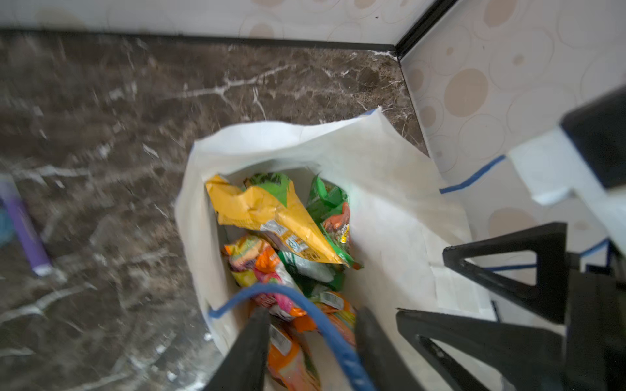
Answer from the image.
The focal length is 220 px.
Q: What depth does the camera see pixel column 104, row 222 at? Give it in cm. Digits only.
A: 32.2
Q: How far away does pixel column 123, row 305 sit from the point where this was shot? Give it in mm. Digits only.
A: 312
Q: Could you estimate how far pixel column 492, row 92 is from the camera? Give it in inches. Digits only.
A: 20.0
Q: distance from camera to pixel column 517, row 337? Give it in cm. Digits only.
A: 9.3
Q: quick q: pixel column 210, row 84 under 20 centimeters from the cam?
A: No.
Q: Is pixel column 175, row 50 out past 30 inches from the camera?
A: No.
